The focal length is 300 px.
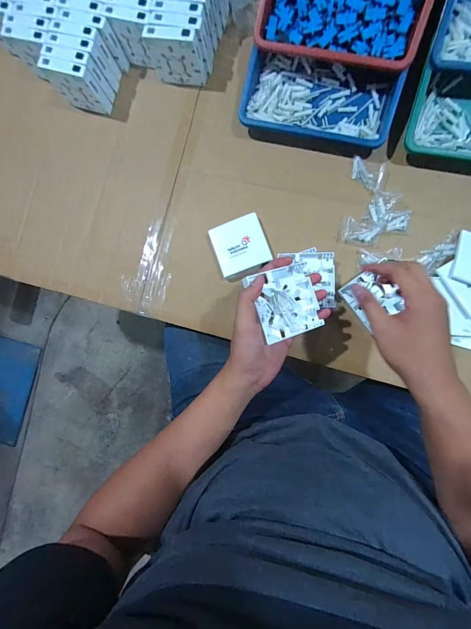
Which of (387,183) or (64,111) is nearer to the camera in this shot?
(387,183)

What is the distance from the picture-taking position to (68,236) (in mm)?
563

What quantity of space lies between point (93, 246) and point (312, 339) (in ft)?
1.42

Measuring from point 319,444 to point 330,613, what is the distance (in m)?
0.15

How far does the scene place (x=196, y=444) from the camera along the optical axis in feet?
1.15

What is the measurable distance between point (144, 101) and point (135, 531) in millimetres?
683

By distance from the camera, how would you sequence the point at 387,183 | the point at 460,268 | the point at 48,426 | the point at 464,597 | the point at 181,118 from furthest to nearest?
1. the point at 48,426
2. the point at 181,118
3. the point at 387,183
4. the point at 460,268
5. the point at 464,597

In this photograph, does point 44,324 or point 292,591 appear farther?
point 44,324

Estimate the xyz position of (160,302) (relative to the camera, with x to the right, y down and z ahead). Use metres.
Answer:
(-0.132, -0.022, 0.529)

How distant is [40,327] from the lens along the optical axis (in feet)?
4.54

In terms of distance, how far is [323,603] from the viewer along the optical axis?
0.20 meters

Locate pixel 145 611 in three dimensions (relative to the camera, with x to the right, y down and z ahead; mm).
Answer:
(-58, 192, 195)

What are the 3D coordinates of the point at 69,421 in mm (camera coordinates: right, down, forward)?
(-722, 464, 1312)

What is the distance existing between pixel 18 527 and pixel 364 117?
6.200 ft

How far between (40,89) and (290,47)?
0.48 m

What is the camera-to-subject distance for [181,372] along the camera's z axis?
508mm

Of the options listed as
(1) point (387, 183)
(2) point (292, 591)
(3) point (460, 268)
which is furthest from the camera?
(1) point (387, 183)

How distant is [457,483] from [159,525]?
0.33 meters

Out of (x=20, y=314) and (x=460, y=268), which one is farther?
(x=20, y=314)

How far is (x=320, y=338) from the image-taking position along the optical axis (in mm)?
470

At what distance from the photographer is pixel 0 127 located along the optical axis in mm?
598

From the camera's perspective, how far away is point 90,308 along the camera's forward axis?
132.2 centimetres

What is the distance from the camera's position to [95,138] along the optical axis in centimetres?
57.4
